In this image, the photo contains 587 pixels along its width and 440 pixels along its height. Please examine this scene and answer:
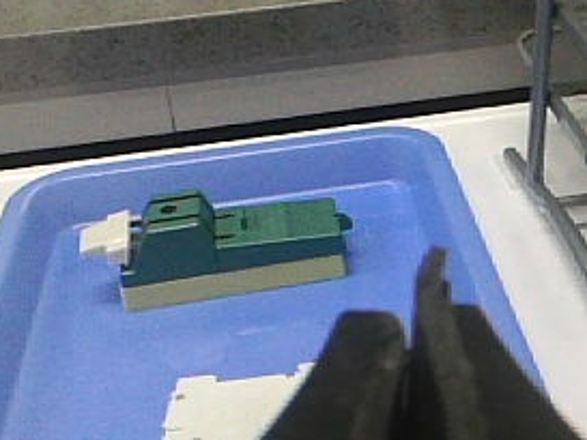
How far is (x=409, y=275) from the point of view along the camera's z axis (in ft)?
1.89

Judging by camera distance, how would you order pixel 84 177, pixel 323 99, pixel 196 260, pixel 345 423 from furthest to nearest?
pixel 323 99
pixel 84 177
pixel 196 260
pixel 345 423

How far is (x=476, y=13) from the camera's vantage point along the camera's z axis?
708 mm

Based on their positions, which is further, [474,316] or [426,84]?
[426,84]

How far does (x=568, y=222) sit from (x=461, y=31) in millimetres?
205

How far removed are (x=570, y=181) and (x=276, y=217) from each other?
18.3cm

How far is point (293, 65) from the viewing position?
28.60 inches

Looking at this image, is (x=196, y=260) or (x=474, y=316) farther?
(x=196, y=260)

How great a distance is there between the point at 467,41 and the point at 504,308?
28.2 centimetres

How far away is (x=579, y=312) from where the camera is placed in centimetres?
53.4

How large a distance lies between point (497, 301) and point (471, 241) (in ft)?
0.18

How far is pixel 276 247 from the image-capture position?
1.865ft

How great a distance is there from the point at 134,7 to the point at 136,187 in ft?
0.47

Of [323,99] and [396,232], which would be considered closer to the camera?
[396,232]

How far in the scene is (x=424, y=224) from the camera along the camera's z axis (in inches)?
24.08

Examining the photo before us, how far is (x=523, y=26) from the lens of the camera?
716 millimetres

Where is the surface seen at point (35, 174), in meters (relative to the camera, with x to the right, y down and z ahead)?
(-0.173, -0.031, 0.735)

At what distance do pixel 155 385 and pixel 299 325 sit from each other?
7.7 cm

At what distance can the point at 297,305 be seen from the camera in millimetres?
564

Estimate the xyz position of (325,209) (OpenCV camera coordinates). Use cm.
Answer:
(1.8, -0.6, 59.0)

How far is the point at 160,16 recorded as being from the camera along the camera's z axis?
2.320ft

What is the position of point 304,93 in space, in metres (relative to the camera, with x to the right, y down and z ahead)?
(0.007, -0.089, 0.740)

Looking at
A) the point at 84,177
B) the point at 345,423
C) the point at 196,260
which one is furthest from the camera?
the point at 84,177
